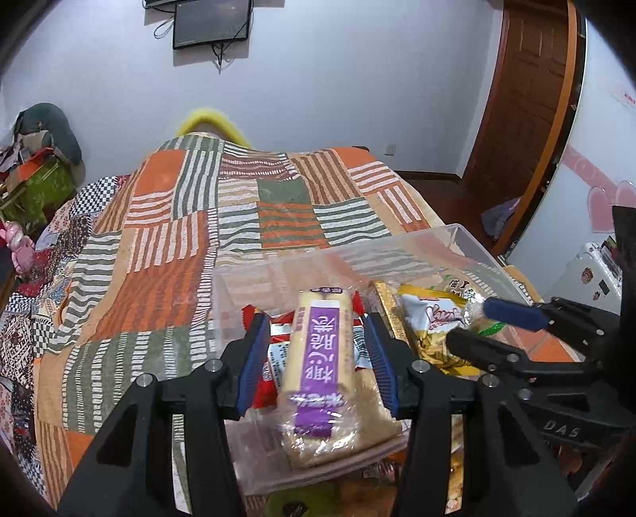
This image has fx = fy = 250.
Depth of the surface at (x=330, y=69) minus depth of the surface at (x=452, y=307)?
94 centimeters
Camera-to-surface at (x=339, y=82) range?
119 centimeters
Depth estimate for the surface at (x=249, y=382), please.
7 centimeters
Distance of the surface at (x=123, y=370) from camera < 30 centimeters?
yes
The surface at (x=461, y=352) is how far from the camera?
12 centimeters
